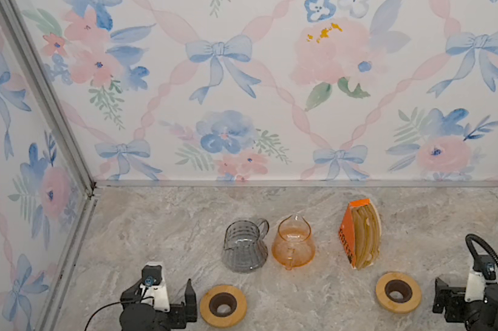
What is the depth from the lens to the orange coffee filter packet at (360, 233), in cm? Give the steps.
Opposite edges: (360, 197), (360, 269)
Physical size ≈ 16.8 cm
Size in the image = 269 − 197 = 72 px
Focal length ≈ 450 px
Distance from the camera = focal length × physical size / size in the image = 450 × 16.8 / 72 = 105.0 cm
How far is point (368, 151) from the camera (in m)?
1.218
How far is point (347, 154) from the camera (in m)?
1.223
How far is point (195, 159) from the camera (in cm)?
123.2
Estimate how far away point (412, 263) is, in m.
1.088
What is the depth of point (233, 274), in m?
1.055
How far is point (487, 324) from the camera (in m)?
0.764
